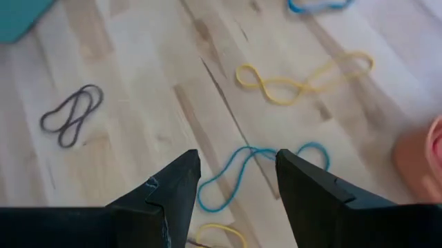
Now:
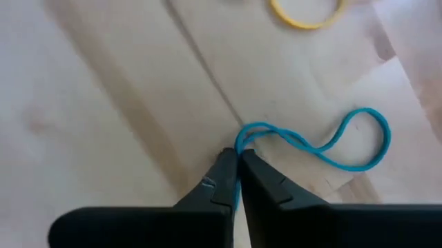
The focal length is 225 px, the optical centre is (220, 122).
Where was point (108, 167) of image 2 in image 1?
hidden
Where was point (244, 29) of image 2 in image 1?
[252, 103]
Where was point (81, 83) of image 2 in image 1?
[181, 121]
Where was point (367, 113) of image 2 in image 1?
[317, 147]
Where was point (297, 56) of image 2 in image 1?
[277, 116]
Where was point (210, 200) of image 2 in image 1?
on the gripper
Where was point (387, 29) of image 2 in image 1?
[326, 105]
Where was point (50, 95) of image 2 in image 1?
[168, 125]
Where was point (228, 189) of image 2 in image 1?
on the gripper
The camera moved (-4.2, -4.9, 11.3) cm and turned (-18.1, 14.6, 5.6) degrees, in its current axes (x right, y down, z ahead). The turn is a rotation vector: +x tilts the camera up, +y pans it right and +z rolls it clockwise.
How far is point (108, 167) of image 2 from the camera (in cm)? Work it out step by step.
In image 1: hidden, so can't triangulate
Estimated depth ≈ 10.7 cm
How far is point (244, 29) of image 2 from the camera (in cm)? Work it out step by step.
In image 1: (252, 103)
Lens distortion: small
Corrected for the turn = (252, 103) rotated by (18.1, -14.6, -5.6) degrees = (188, 26)
Parallax in x = 188 - 244 = -56 px
Pixels from centre = 188 - 220 = -32 px
Depth = (focal length × move right - pixels from centre × move ahead) / parallax = (225 × (-4.2) - (-32) × 11.3) / (-56) = (-945 - (-361.6)) / (-56) = -583.4 / (-56) = 10.4 cm
